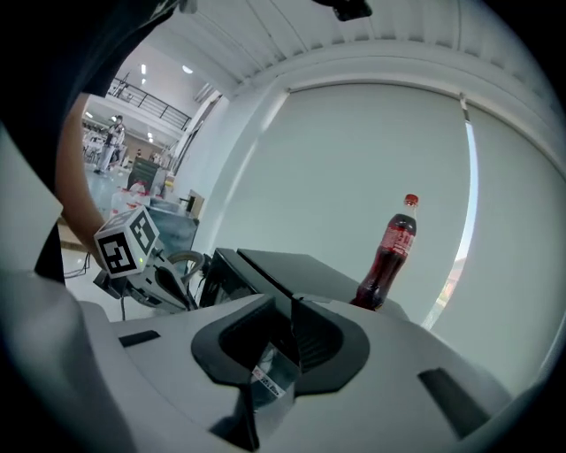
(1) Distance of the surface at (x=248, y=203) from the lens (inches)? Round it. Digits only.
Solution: 43
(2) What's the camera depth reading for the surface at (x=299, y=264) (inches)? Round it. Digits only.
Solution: 13
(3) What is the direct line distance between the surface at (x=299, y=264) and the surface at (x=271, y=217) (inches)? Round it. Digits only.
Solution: 25
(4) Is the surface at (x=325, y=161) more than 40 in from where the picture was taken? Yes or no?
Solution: no
